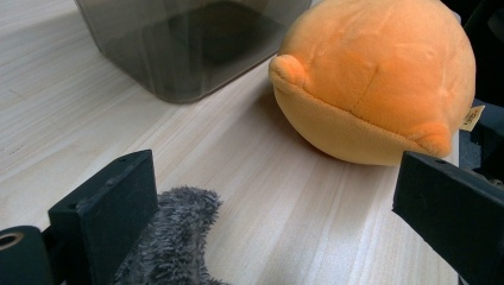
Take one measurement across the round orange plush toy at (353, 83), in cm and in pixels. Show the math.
Real size ≈ 11.9 cm
Opposite edges: (272, 83), (474, 83)
Size in the image = 474 - 272 = 202 px
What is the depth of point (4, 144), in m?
0.17
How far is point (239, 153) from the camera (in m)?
0.19
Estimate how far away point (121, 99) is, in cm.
20.9
